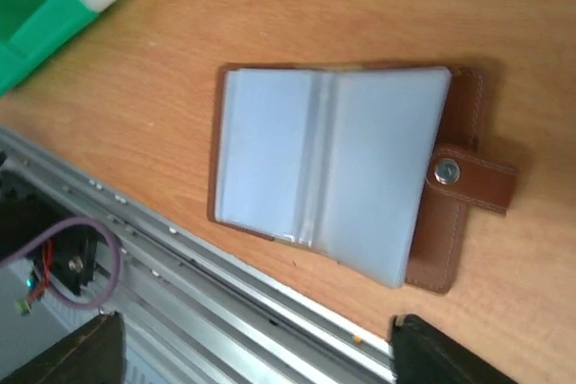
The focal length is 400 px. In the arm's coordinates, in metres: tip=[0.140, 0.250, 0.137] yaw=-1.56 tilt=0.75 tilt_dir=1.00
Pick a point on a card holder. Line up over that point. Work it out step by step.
Card holder: at (483, 183)
Going straight down, the gripper lands at: (401, 257)
Gap right in the image ≈ 0.029 m
Gap up in the image ≈ 0.033 m
Image right, in the arm's axes = (cos(yaw), sin(yaw)) = (cos(-1.56), sin(-1.56)) = (0.011, -1.000)
Image up, in the arm's axes = (-sin(yaw), cos(yaw)) = (1.000, 0.011)
Move = gap right · image right + gap up · image up = 0.029 · (0.011, -1.000) + 0.033 · (1.000, 0.011) = (0.033, -0.029) m
Goal = tip + move = (0.140, 0.250) + (0.033, -0.029) = (0.173, 0.221) m
Distance to move = √(0.033² + (-0.029)²) = 0.044 m
Lined up before moving (within 0.02 m)? 0.044 ≥ 0.02, so no
